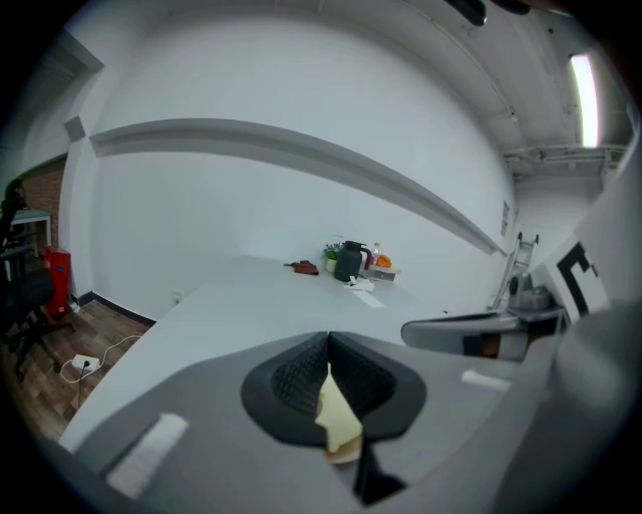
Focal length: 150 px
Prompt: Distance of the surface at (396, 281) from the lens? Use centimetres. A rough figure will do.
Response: 115 centimetres

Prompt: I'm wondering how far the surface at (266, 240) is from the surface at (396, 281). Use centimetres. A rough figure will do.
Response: 102 centimetres

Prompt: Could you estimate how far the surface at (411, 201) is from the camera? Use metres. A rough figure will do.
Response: 1.04 metres

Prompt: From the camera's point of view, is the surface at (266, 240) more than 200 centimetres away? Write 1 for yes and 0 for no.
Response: 0

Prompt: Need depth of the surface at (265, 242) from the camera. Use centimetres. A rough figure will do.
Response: 85 centimetres

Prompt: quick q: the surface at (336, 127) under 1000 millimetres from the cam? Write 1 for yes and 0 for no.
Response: 1

